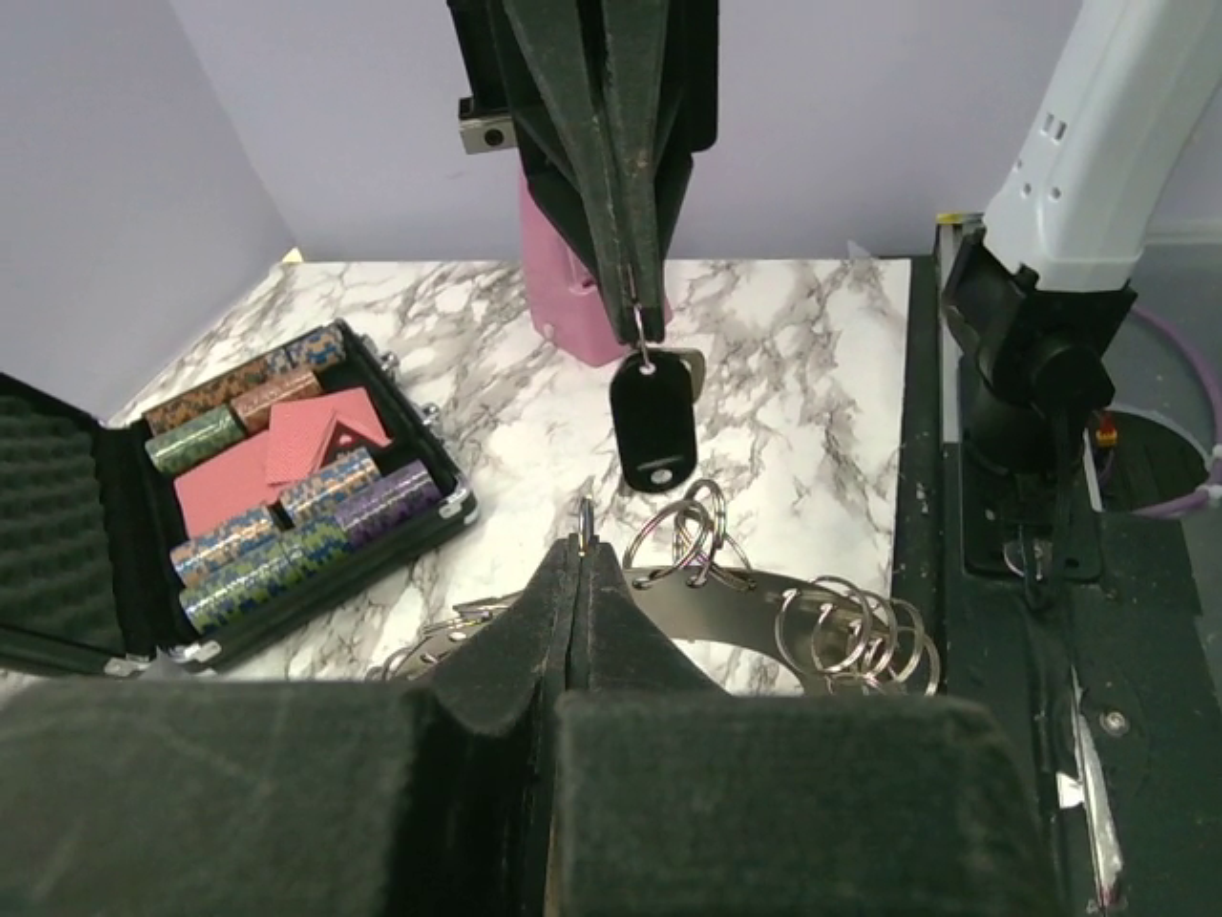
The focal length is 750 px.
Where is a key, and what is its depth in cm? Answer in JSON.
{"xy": [652, 383], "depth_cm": 19.0}
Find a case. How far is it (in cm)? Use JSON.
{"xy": [90, 524], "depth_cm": 51.9}
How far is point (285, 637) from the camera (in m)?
0.484
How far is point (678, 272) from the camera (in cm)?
71.3
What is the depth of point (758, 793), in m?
0.031
